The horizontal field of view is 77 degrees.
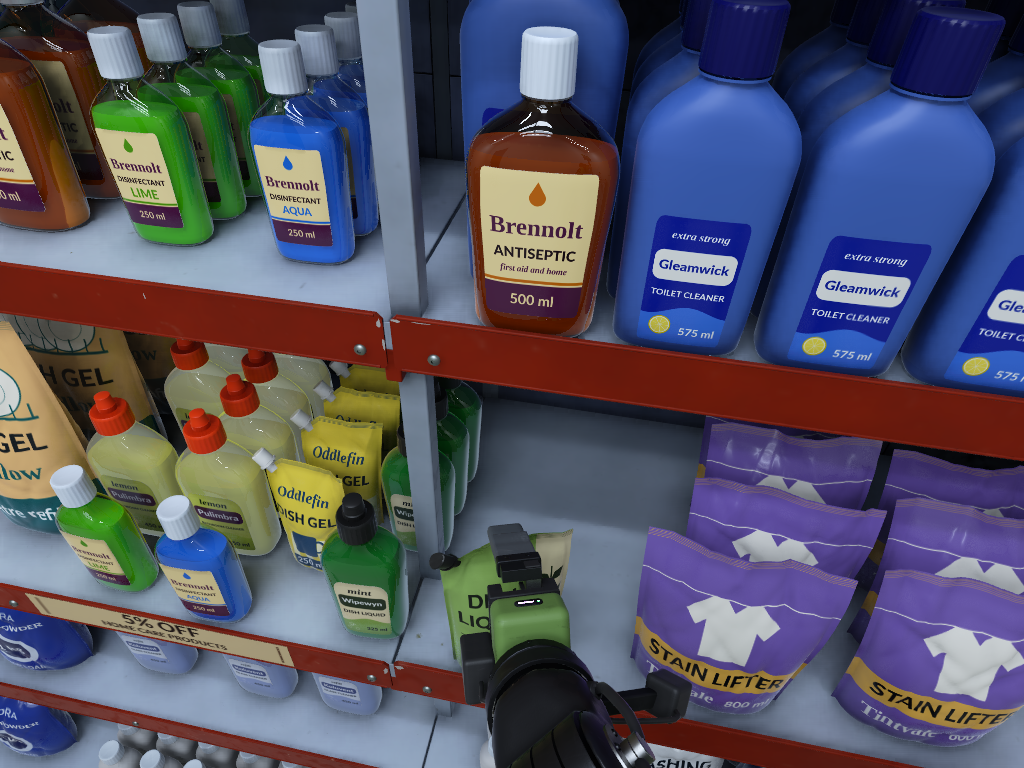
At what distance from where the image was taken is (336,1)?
0.660 metres

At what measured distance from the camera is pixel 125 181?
1.745ft

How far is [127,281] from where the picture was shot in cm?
50.3

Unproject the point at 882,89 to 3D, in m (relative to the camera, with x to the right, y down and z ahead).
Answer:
(0.225, -0.179, 0.388)

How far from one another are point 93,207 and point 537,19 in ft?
1.587

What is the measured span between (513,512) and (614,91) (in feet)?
1.713

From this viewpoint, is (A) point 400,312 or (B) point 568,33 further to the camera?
(A) point 400,312

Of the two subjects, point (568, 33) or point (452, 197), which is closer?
point (568, 33)

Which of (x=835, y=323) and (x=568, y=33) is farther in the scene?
(x=835, y=323)

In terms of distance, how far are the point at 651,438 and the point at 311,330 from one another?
554 mm

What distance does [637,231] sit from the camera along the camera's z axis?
0.418 metres

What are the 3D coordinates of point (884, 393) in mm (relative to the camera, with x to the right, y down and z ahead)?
(255, 7, 438)

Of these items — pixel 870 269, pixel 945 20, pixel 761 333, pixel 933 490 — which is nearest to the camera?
pixel 945 20

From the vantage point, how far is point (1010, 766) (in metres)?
0.591

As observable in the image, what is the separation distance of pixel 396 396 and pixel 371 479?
0.098 metres

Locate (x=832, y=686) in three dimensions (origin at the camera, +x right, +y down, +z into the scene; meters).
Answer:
(0.323, 0.305, 0.644)

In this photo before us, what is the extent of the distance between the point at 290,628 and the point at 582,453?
423 millimetres

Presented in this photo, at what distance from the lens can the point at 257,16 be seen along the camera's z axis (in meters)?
0.684

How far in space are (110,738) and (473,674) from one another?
4.088 ft

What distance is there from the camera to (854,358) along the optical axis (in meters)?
0.438

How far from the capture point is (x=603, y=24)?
0.395 metres

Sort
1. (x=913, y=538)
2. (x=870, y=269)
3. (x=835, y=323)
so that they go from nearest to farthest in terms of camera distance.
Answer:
1. (x=870, y=269)
2. (x=835, y=323)
3. (x=913, y=538)

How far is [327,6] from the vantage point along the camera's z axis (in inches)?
26.16
